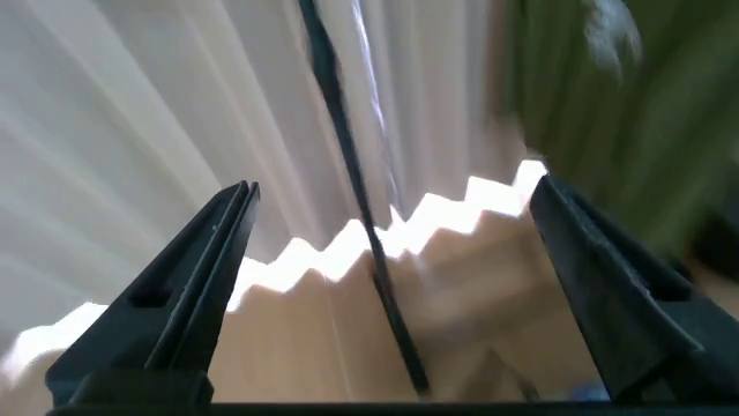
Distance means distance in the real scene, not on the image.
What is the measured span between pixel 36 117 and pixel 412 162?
2.345 ft

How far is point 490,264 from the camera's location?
3.330 feet

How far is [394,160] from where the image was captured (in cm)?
88.7

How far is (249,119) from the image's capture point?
699 millimetres

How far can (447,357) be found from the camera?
0.905 metres

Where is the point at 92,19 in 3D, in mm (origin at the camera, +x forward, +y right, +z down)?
(515, -381, -259)

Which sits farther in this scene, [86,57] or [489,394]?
[489,394]

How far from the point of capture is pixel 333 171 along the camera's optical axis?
2.904 ft

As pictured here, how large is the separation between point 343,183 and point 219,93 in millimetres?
371

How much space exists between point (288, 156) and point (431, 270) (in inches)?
19.71

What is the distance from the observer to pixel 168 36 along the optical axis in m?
0.564

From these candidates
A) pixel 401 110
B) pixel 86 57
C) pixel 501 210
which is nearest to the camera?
pixel 86 57

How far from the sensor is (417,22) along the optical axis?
2.124ft

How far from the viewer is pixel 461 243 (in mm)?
1062

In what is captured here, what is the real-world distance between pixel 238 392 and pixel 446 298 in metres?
0.575

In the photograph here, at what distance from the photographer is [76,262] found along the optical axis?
0.873 metres

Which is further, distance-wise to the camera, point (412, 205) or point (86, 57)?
point (412, 205)

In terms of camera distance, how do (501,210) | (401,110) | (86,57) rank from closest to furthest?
(86,57) → (401,110) → (501,210)

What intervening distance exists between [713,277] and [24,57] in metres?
1.482

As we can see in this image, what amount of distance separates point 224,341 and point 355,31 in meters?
0.838

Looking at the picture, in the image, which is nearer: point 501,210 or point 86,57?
point 86,57

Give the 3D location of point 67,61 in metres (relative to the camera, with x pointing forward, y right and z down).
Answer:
(0.546, -0.441, -0.212)

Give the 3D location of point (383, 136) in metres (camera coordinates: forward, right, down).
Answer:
(0.826, 0.035, -0.153)
